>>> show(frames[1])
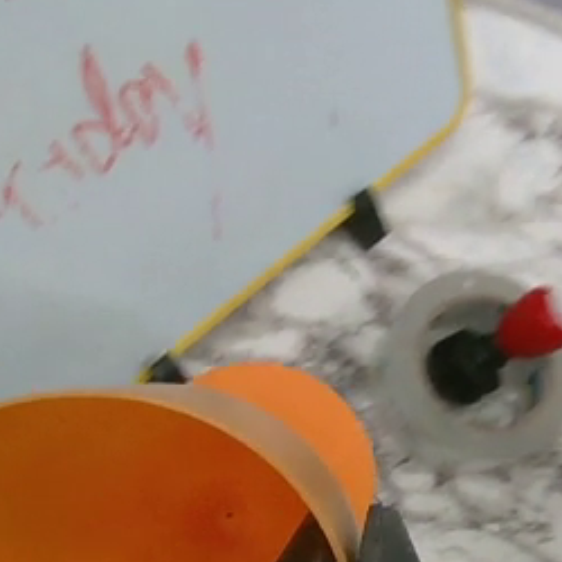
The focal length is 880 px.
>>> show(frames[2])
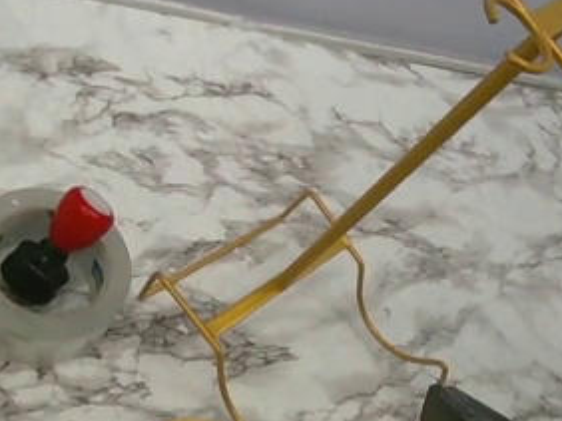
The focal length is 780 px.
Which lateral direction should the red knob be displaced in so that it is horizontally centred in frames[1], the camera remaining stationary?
left
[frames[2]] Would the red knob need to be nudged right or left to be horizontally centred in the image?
right
